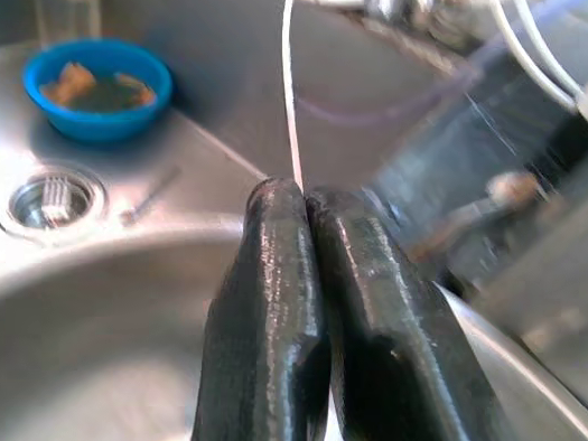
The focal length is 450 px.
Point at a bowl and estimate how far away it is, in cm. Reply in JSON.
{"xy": [105, 56], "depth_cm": 58.9}
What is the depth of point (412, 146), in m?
0.249
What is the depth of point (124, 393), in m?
0.121
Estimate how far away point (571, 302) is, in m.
0.123
